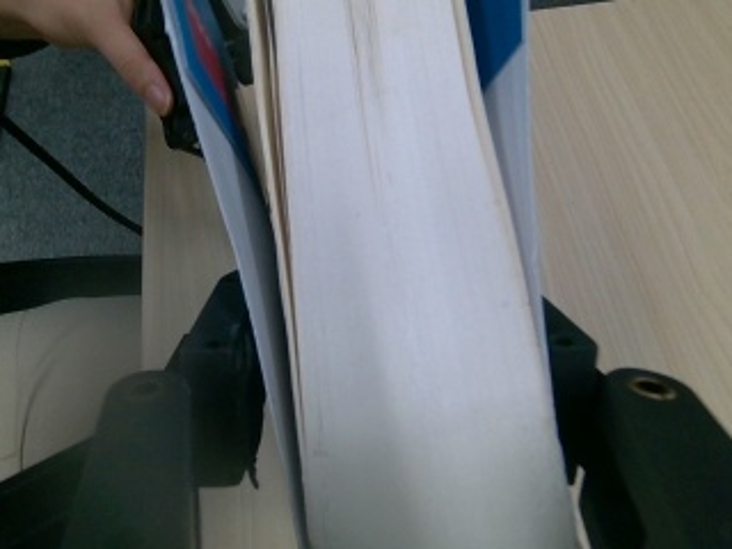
Looking through the camera, the page block at (410, 284) is about 0.07 m away.
The distance from the page block at (410, 284) to the spot at (481, 300) is 0.01 m.
The picture puts the spot at (200, 259) at a depth of 0.33 m.
A straight line from the spot at (639, 81) to the spot at (200, 259) would be 0.37 m long.
The z-distance from the camera to the spot at (639, 81) is 0.41 m.
